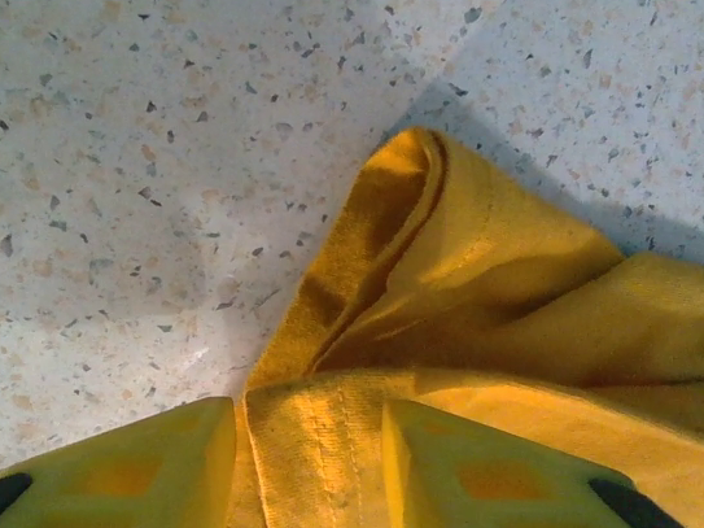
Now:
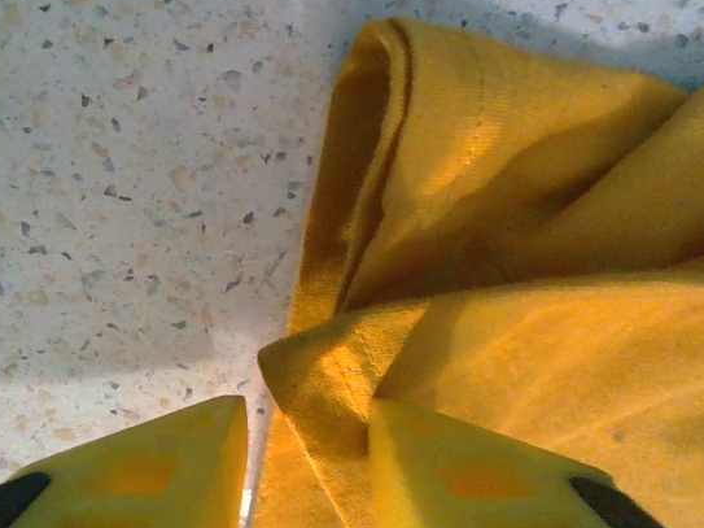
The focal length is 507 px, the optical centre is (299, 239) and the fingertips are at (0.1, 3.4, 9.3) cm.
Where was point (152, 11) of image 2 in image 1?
[236, 50]
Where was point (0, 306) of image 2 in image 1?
[4, 266]
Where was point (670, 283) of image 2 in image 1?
[586, 401]
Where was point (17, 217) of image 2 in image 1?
[50, 190]
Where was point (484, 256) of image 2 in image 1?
[441, 340]
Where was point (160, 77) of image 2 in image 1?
[223, 108]
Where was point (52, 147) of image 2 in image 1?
[106, 137]
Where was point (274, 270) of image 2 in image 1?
[263, 302]
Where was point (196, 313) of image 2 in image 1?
[183, 321]
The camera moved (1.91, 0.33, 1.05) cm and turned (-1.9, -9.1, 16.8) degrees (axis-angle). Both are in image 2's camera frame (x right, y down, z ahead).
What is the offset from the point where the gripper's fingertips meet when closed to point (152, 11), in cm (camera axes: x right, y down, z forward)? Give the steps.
In image 1: (236, 50)
Lens distortion: small
Without the rotation = (236, 50) rotated by (1.9, 9.1, -16.8) degrees = (261, 49)
Disparity in x = 261 − 152 = 109 px
Pixels from centre = 261 − 299 = -38 px
Depth = (focal length × move right − pixels from centre × move ahead) ÷ disparity = (507 × 1.91 − (-38) × 1.05) ÷ 109 = (968.37 − (-39.9)) ÷ 109 = 1008.27 ÷ 109 = 9.3 cm
Right of the camera = (x − centre x) × depth ÷ focal length = (152 − 299) × 9.3 ÷ 507 = -2.7 cm
Down from the camera = (y − centre y) × depth ÷ focal length = (11 − 239) × 9.3 ÷ 507 = -4.2 cm
From the fingertips = (right, down, depth) − fingertips = (-2.7, -4.2, 9.3) − (0.1, 3.4, 9.3) = (-2.8, -7.6, 0.0) cm
Would the fingertips close on that exact spot? no
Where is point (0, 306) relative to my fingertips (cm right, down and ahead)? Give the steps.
In image 1: (4, 266)
Lens distortion: small
Without the rotation = (4, 266) rotated by (1.9, 9.1, -16.8) degrees = (119, 315)
Disparity in x = 119 − 0 = 119 px
Pixels from centre = 119 − 299 = -180 px
Depth = (focal length × move right − pixels from centre × move ahead) ÷ disparity = (507 × 1.91 − (-180) × 1.05) ÷ 119 = (968.37 − (-189)) ÷ 119 = 1157.37 ÷ 119 = 9.7 cm
Right of the camera = (x − centre x) × depth ÷ focal length = (0 − 299) × 9.7 ÷ 507 = -5.7 cm
Down from the camera = (y − centre y) × depth ÷ focal length = (306 − 239) × 9.7 ÷ 507 = 1.3 cm
From the fingertips = (right, down, depth) − fingertips = (-5.7, 1.3, 9.7) − (0.1, 3.4, 9.3) = (-5.8, -2.1, 0.4) cm
Would the fingertips close on that exact spot? no
